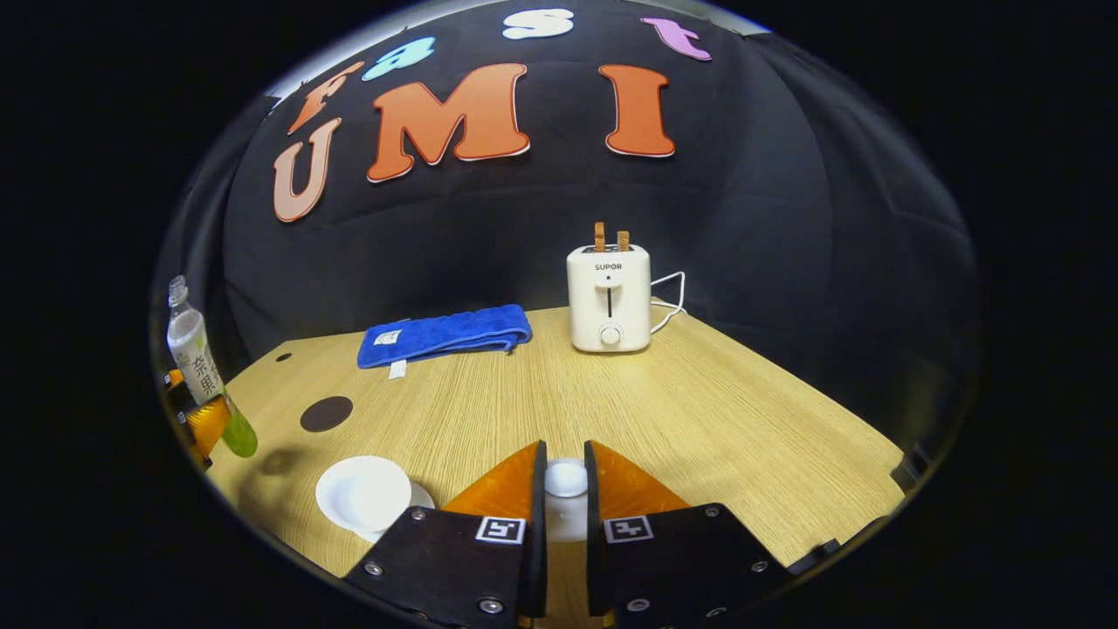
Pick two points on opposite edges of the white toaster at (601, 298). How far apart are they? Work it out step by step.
Actual size ≈ 12.2 cm
Endpoints: (568, 299), (650, 297)
Size in the image = √((650 - 568)² + (299 - 297)²) = 82 px
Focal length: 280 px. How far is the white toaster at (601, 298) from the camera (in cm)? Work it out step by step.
Depth = focal length × actual size / size in the image = 280 × 12.2 / 82 = 41.7 cm
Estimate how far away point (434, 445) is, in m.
0.248
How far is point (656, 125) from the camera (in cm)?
46.4
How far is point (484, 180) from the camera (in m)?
0.504
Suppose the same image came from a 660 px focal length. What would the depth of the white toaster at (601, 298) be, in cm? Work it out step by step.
Depth = focal length × actual size / size in the image = 660 × 12.2 / 82 = 98.2 cm
